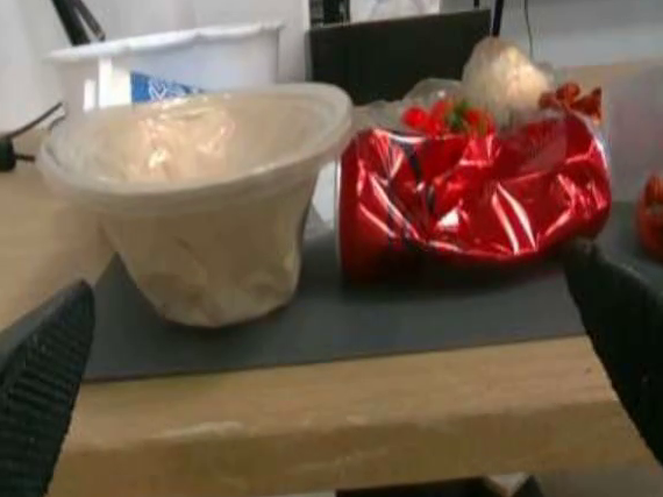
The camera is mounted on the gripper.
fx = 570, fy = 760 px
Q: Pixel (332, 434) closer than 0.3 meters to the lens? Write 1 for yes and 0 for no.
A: 1
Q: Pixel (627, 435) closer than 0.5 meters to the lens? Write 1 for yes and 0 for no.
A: 1
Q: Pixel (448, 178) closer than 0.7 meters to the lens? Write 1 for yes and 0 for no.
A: 1
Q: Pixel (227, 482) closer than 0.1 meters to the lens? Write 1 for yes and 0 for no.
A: 0
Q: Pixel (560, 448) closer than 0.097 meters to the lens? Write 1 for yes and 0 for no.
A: 0
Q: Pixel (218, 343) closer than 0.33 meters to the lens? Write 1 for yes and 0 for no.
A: 1
